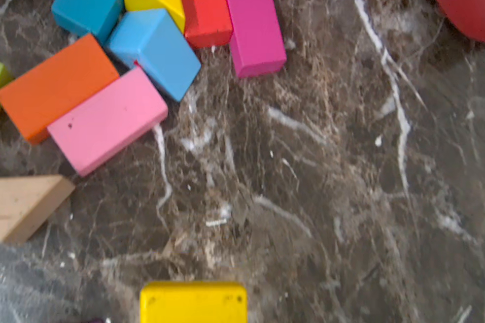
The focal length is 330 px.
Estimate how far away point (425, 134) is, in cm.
22.2
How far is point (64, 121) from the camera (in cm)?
17.8
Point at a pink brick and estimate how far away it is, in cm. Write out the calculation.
Pixel: (126, 108)
Endpoints: (63, 153), (155, 88)
Apparent size = √((155 − 63)² + (153 − 88)²) = 113 px
True size ≈ 6.0 cm
Distance from the camera = focal length × true size / apparent size = 330 × 6.0 / 113 = 17.5 cm
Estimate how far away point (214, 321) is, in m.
0.087
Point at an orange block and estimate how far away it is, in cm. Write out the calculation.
Pixel: (77, 73)
Endpoints: (12, 121), (106, 55)
Apparent size = √((106 − 12)² + (121 − 55)²) = 115 px
True size ≈ 6.0 cm
Distance from the camera = focal length × true size / apparent size = 330 × 6.0 / 115 = 17.2 cm
